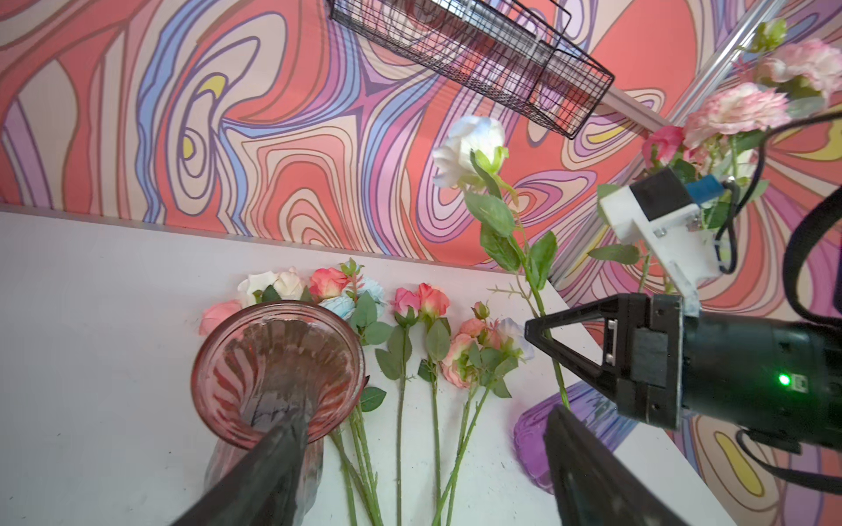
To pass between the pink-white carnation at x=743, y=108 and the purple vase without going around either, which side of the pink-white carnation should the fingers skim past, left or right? left
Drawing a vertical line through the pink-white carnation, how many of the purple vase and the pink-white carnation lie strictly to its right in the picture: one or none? none
